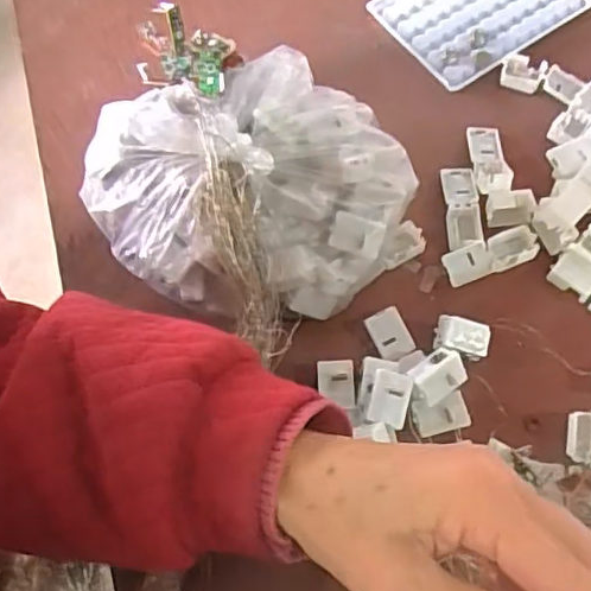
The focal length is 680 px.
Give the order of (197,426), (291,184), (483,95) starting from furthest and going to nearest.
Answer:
(483,95) > (291,184) > (197,426)

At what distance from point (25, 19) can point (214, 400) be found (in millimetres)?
368

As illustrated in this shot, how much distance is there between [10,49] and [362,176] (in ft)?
4.507

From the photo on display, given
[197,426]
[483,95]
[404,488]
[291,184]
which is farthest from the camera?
[483,95]

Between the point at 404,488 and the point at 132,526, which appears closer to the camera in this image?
the point at 404,488

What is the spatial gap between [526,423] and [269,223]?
0.563ft

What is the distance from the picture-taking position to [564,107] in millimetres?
436

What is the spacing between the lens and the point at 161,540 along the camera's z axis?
0.267 m

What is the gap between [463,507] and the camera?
0.722 feet

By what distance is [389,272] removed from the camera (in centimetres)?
39.7

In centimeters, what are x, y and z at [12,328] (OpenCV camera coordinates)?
(-13.6, 1.7, 32.5)

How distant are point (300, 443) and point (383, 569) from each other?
0.059m

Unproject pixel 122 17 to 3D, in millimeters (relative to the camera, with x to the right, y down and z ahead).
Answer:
(-119, -190, 478)

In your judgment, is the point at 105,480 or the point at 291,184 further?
the point at 291,184

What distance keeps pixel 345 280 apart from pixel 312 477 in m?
0.137

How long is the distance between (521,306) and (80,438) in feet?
0.814

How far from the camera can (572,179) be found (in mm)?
397

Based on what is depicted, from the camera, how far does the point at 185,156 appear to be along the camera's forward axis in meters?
0.348

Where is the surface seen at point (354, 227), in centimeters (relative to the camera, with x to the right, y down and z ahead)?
(3.1, -3.5, 35.5)

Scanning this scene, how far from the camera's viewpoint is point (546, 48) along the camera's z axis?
1.507ft

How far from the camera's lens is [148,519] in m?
0.261

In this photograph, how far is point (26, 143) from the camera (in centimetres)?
130.9

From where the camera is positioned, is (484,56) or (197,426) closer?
(197,426)
